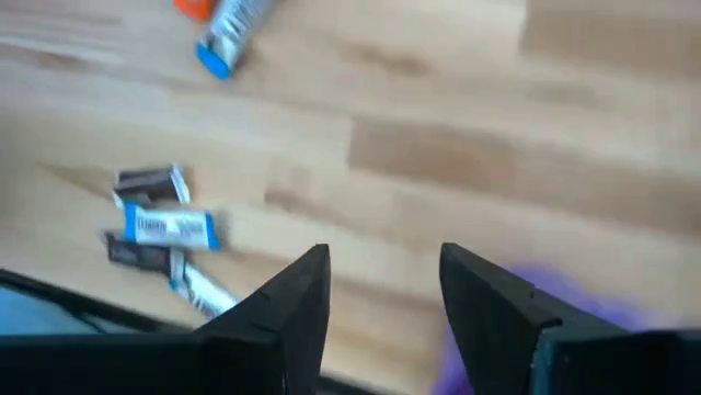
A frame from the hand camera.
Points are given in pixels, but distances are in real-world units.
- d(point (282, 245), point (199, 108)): 0.133m.
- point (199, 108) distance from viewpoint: 0.294m.
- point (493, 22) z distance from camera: 0.237m.
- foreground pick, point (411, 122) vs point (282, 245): Point (411, 122).
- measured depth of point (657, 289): 0.257m.
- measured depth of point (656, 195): 0.245m.
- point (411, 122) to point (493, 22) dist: 0.084m.
